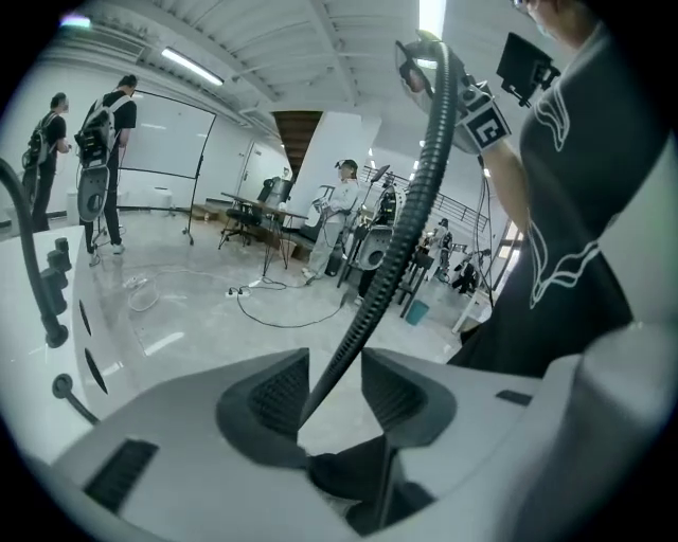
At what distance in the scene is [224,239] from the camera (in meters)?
2.112

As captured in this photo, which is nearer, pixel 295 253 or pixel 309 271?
pixel 309 271

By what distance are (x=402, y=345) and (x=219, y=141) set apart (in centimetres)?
531.1

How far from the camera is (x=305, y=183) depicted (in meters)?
2.445

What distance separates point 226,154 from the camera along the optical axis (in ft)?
9.756

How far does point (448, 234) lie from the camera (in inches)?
131.97

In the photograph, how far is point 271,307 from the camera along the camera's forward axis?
1258mm

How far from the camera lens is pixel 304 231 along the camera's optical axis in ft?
9.497

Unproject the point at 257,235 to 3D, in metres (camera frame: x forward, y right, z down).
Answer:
(2.708, -1.438, -0.671)

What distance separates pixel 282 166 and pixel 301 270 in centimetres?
420.1

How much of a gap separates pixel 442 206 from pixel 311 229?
6960mm

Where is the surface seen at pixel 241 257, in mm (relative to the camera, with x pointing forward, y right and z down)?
(1854, -1218, -184)

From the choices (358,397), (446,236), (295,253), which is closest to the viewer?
(358,397)

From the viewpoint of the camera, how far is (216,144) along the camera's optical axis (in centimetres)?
263.3

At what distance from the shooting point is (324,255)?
2021mm

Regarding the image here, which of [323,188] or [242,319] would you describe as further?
[323,188]

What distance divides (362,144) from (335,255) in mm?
1731

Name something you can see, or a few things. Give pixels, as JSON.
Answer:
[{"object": "hose", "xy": [404, 234]}]
